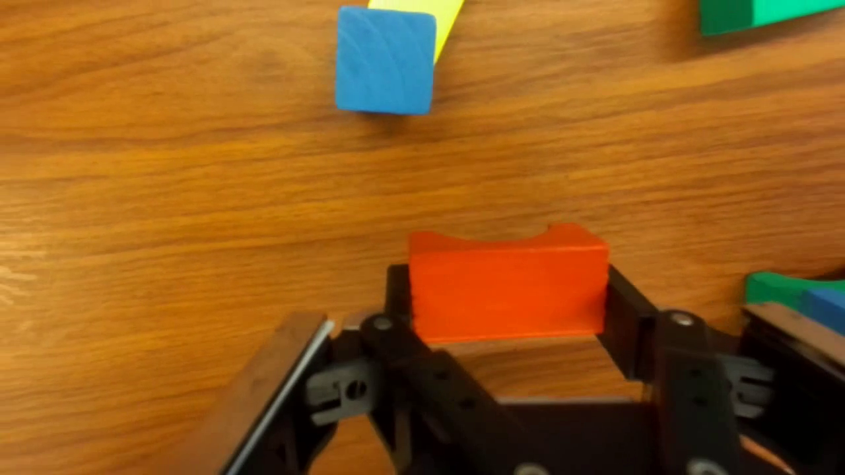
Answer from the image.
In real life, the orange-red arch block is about 5.9 cm long.
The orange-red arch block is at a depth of 14.5 cm.
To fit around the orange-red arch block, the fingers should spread 3.0 cm.
